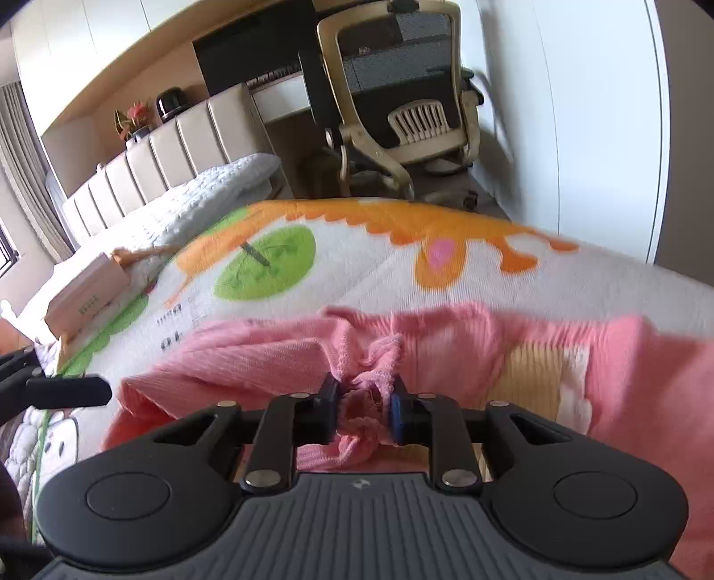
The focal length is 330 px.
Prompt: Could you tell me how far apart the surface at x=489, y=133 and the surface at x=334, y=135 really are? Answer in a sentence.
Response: The distance from the surface at x=489, y=133 to the surface at x=334, y=135 is 66.2 cm.

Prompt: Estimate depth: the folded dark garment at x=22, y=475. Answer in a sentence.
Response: The camera can't see the folded dark garment from here.

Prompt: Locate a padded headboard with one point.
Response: x=156, y=161

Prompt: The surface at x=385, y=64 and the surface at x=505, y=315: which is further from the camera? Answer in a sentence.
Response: For the surface at x=385, y=64 versus the surface at x=505, y=315, the deeper object is the surface at x=385, y=64.

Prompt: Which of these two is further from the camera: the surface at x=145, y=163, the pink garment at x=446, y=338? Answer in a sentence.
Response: Between the surface at x=145, y=163 and the pink garment at x=446, y=338, the object deeper in the scene is the surface at x=145, y=163.

